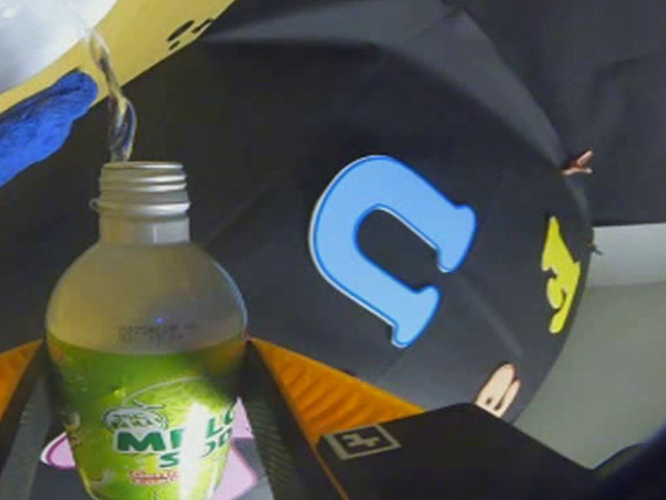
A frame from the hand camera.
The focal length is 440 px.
Is the separation between pixel 397,121 and the camera under 40 cm? Write 1 for yes and 0 for no. 0
Is the separation between pixel 101,382 and the camera under 5 cm? Write 1 for yes and 0 for no. 0
Is the separation between pixel 236,192 and the camera under 27 cm? Write 1 for yes and 0 for no. 0
Is the separation between pixel 217,162 and the camera under 70 cm? Write 1 for yes and 0 for no. 1
Is the separation between pixel 141,475 and the camera under 20 cm? Write 1 for yes and 0 for no. 1
Is the separation between pixel 294,413 and the camera under 7 cm? Write 1 for yes and 0 for no. 0
Can you measure pixel 294,413 to pixel 217,162 in centimetres? ~48.1 cm
